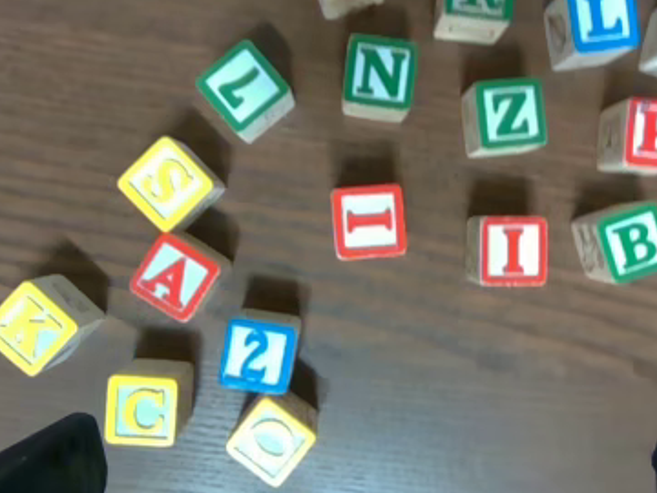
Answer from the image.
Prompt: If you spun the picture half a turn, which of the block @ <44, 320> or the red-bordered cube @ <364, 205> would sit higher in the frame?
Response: The block

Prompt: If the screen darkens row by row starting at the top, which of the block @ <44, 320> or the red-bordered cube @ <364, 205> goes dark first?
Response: The red-bordered cube

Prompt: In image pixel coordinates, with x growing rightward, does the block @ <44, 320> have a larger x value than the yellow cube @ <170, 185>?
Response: No

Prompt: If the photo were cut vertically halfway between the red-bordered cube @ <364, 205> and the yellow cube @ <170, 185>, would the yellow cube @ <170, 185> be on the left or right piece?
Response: Left

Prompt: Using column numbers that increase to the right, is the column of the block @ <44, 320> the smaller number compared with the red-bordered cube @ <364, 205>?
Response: Yes

